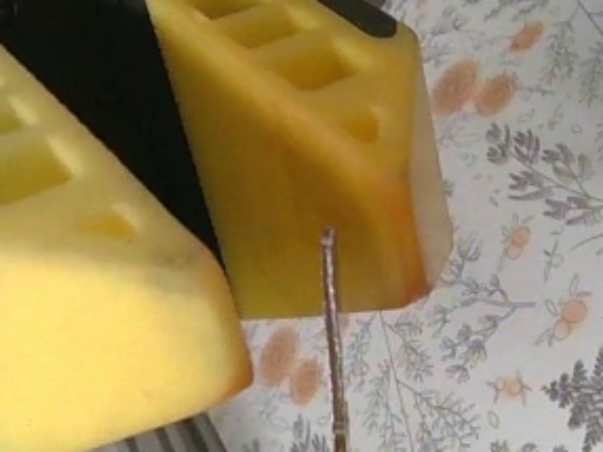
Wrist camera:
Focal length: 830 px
**hey which is further back, the spot at <395, 28> or the spot at <547, 391>
Reply in plain English.**
The spot at <547, 391> is more distant.

**I'm trying to figure out how much farther back the spot at <494, 89> is than the spot at <207, 370>. Any idea? Reply in plain English.**
Just about 15.7 in.

**What's the range from the camera to the spot at <72, 237>? Reply in plain English.**
It's 3.2 in away.

**How much distance separates the camera from the spot at <367, 265>? Reply in plain English.**
The depth is 3.9 in.

**depth of the spot at <114, 377>
Reply in plain English.**
3.3 in, roughly.

